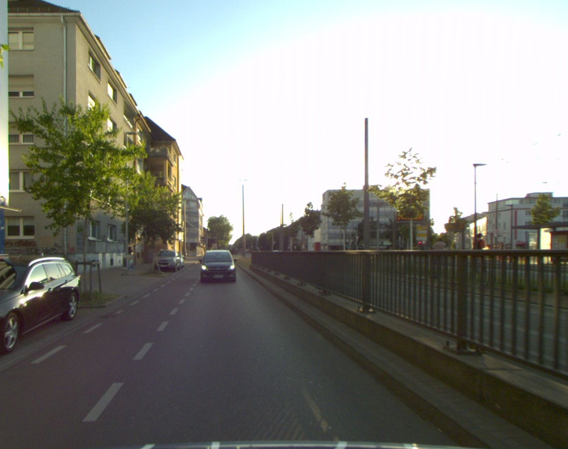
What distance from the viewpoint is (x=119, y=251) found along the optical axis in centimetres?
2874

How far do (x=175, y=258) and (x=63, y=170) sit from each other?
1765cm

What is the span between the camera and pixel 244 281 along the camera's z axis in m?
19.6

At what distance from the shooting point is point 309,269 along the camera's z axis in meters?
10.2

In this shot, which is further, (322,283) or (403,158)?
(403,158)

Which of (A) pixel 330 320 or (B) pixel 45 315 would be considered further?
(B) pixel 45 315

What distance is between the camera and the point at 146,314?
31.3 feet

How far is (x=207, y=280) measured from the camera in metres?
17.9

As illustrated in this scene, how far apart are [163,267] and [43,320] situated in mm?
19059

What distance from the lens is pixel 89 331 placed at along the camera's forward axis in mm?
7445

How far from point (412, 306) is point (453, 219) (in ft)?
129

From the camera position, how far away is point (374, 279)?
19.8 ft

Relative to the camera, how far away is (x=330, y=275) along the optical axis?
8.22m

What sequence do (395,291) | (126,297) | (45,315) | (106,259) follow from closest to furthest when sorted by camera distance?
(395,291) → (45,315) → (126,297) → (106,259)

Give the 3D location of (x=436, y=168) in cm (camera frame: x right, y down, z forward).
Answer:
(677, -246, 1919)

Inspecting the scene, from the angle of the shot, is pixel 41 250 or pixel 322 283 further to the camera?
pixel 41 250

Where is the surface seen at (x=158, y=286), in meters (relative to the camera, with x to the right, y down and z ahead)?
(-6.19, 3.05, 17.42)

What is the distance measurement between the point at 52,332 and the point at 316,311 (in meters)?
5.83

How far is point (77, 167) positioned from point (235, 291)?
24.7 feet

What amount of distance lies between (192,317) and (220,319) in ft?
2.76

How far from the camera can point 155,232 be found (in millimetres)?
22086

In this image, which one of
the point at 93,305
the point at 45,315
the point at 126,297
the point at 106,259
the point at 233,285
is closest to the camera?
the point at 45,315

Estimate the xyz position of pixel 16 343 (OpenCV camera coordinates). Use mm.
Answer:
(-4457, 1986, 5420)
